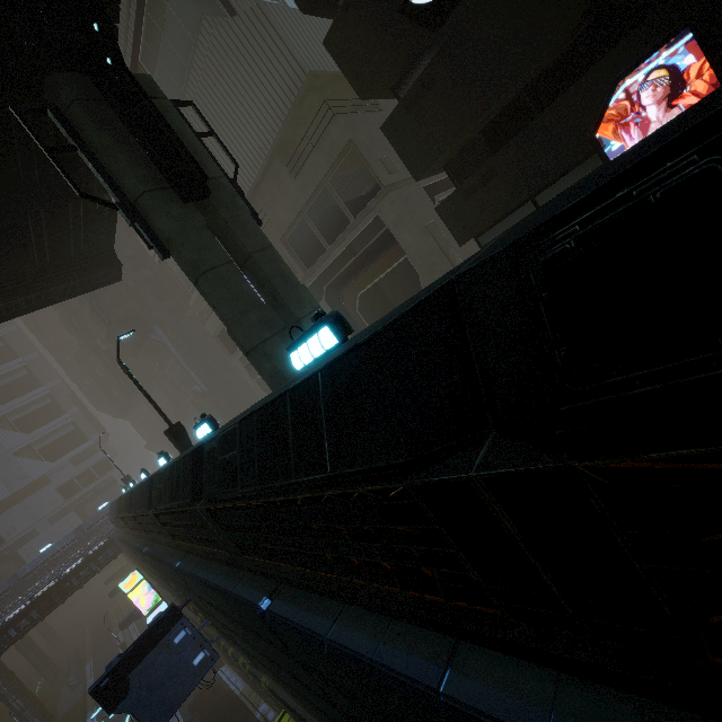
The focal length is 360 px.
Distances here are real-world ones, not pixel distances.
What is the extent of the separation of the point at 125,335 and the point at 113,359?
4223 centimetres

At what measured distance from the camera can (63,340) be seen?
6594 centimetres

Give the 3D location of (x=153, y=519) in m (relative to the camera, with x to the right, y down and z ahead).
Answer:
(-6.23, 4.77, 10.86)

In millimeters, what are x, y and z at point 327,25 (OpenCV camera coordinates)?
(-1724, -17388, 18703)

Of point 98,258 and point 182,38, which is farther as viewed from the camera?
point 182,38

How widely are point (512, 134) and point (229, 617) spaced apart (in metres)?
14.2

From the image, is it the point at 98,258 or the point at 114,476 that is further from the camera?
the point at 114,476

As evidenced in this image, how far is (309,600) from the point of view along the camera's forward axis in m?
4.24

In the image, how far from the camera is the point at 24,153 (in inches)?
386

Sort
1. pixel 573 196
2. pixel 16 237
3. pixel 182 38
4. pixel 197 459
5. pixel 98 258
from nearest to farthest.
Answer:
pixel 573 196 → pixel 197 459 → pixel 16 237 → pixel 98 258 → pixel 182 38

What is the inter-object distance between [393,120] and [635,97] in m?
6.12

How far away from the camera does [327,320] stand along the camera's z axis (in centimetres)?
437

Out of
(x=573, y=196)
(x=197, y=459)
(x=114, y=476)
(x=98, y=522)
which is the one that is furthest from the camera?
(x=114, y=476)

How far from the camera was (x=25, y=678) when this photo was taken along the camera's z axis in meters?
55.8

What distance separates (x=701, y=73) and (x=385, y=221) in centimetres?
1209

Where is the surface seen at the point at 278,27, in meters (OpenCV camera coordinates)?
(-3.71, -14.92, 16.16)

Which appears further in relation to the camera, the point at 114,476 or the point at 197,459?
the point at 114,476

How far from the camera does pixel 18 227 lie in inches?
464

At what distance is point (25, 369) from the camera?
61875 mm

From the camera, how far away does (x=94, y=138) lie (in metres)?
6.80

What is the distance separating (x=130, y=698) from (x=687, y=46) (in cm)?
1996

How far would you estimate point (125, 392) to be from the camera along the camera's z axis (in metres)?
49.4

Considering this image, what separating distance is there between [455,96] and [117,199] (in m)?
8.75
